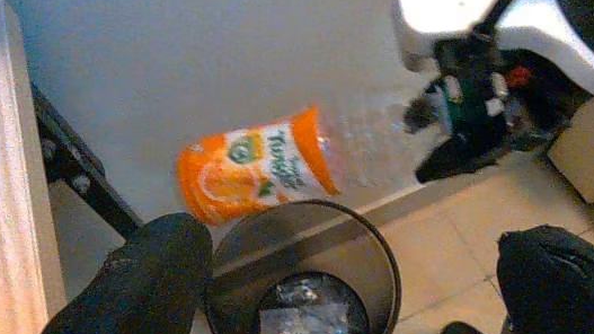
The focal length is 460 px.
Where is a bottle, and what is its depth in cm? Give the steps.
Position in the image: (259, 170)
Edge pixels: (298, 113), (315, 196)
Apparent size = sqrt((315 - 298)**2 + (196 - 113)**2) = 85 px
Real size ~ 5.0 cm
Depth = focal length * real size / apparent size = 460 * 5.0 / 85 = 27.1 cm
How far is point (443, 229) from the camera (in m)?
0.864
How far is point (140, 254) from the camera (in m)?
0.078
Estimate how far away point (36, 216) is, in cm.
16.7
